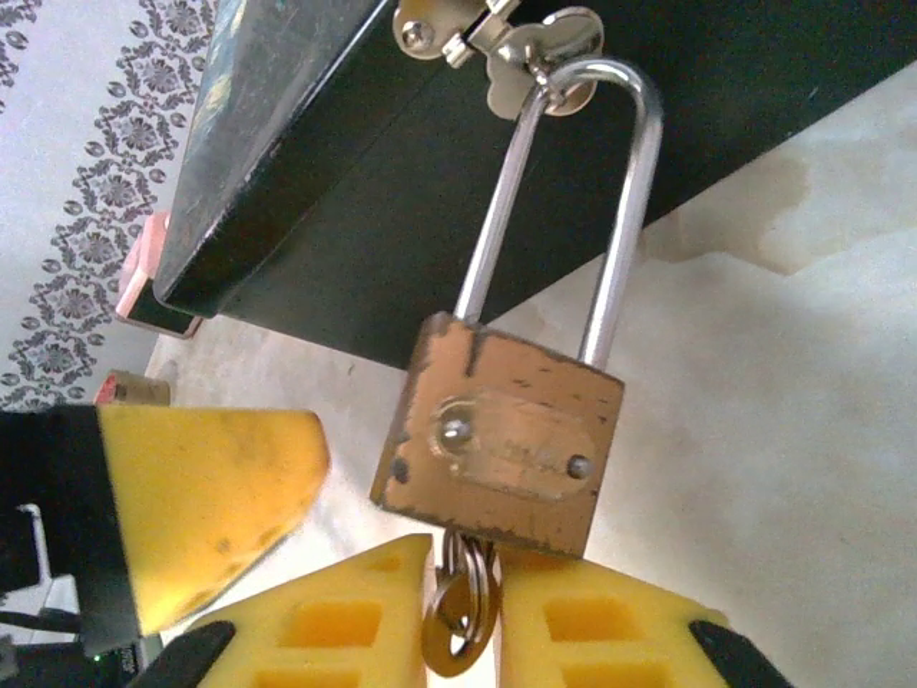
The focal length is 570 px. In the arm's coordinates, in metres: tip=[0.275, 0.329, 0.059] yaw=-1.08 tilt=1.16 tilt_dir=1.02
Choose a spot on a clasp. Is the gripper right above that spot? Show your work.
Clasp: at (495, 43)
Going straight down, the gripper lands at: (627, 577)
Error right in the image ≈ 0.033 m (measured parallel to the ground, though from here the point appears left of the landing spot)
Error up in the image ≈ 0.078 m
Image right, in the arm's axes = (cos(yaw), sin(yaw)) = (cos(-1.08), sin(-1.08)) = (0.471, -0.882)
Image up, in the arm's axes = (-sin(yaw), cos(yaw)) = (0.882, 0.471)
Move = error right × image right + error up × image up = 0.033 × (0.471, -0.882) + 0.078 × (0.882, 0.471) = (0.084, 0.008) m
Target = tip + move = (0.275, 0.329) + (0.084, 0.008) = (0.359, 0.337) m
Length of the move = √(0.084² + 0.008²) = 0.084 m
Lined up (within 0.02 m)? 0.084 ≥ 0.02, so no
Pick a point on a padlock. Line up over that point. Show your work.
Padlock: at (502, 445)
Going straight down, the gripper lands at: (627, 577)
Error right in the image ≈ 0.025 m (measured parallel to the ground, though from here the point appears left of the landing spot)
Error up in the image ≈ 0.011 m
Image right, in the arm's axes = (cos(yaw), sin(yaw)) = (cos(-1.08), sin(-1.08)) = (0.471, -0.882)
Image up, in the arm's axes = (-sin(yaw), cos(yaw)) = (0.882, 0.471)
Move = error right × image right + error up × image up = 0.025 × (0.471, -0.882) + 0.011 × (0.882, 0.471) = (0.021, -0.017) m
Target = tip + move = (0.275, 0.329) + (0.021, -0.017) = (0.296, 0.312) m
Length of the move = √(0.021² + (-0.017)²) = 0.027 m
Already lined up (within 0.02 m)? 0.027 ≥ 0.02, so no
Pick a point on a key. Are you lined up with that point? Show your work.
Key: at (459, 619)
Going straight down, the gripper lands at: (627, 577)
Error right in the image ≈ 0.010 m (measured parallel to the ground, though from here the point appears left of the landing spot)
Error up in the image ≈ -0.009 m
Image right, in the arm's axes = (cos(yaw), sin(yaw)) = (cos(-1.08), sin(-1.08)) = (0.471, -0.882)
Image up, in the arm's axes = (-sin(yaw), cos(yaw)) = (0.882, 0.471)
Move = error right × image right + error up × image up = 0.010 × (0.471, -0.882) + (-0.009) × (0.882, 0.471) = (-0.003, -0.013) m
Target = tip + move = (0.275, 0.329) + (-0.003, -0.013) = (0.272, 0.316) m
Length of the move = √((-0.003)² + (-0.013)²) = 0.013 m
Lined up (within 0.02 m)? 0.013 < 0.02, so yes
